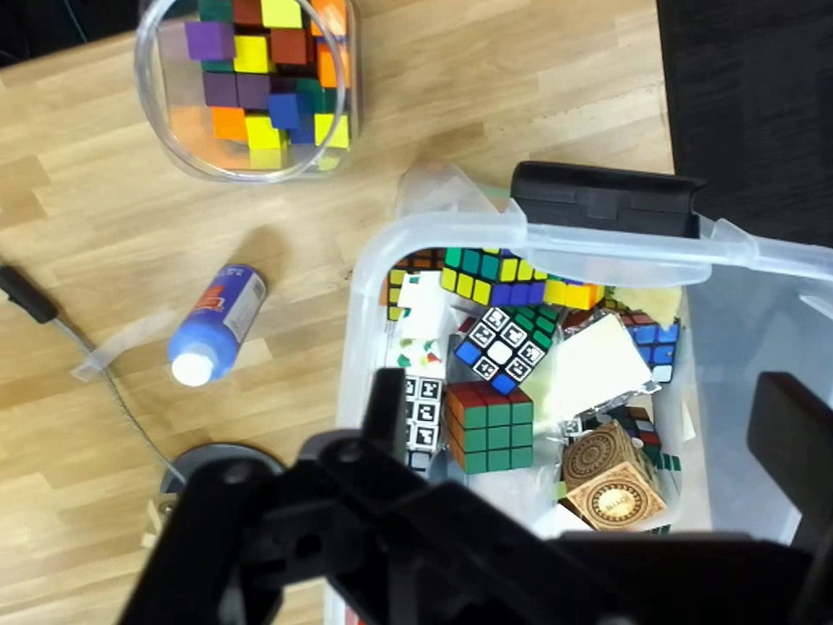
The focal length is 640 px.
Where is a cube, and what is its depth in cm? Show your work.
Location: (486, 417)
Edge pixels: (487, 384), (487, 471)
Size in the image = 471 - 384 = 87 px
Real size ≈ 6.7 cm
Depth = focal length × real size / size in the image = 640 × 6.7 / 87 = 49.3 cm
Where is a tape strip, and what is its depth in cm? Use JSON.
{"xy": [150, 324], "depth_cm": 63.2}
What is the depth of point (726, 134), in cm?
136.7
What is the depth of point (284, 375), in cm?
66.8
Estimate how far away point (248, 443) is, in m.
0.698
